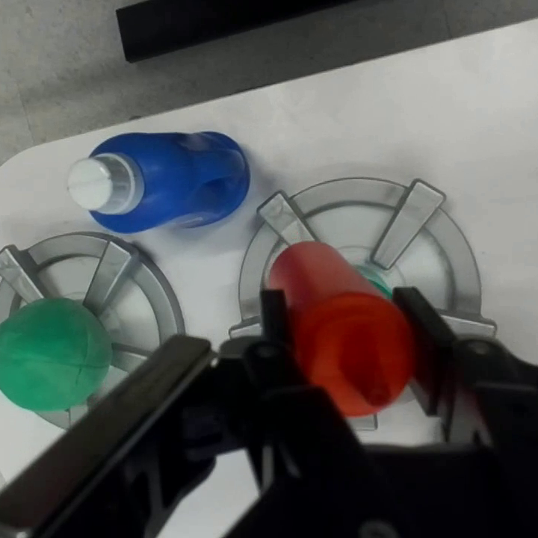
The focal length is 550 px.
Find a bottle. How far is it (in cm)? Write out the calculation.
Location: (157, 178)
Endpoints: (157, 133), (159, 225)
Span in the image = √((159 - 157)² + (225 - 133)²) = 92 px
Physical span ≈ 4.1 cm
Depth = focal length · physical span / span in the image = 550 · 4.1 / 92 = 24.5 cm
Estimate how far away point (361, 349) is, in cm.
14.3
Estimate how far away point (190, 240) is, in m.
0.330
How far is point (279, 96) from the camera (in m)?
0.319
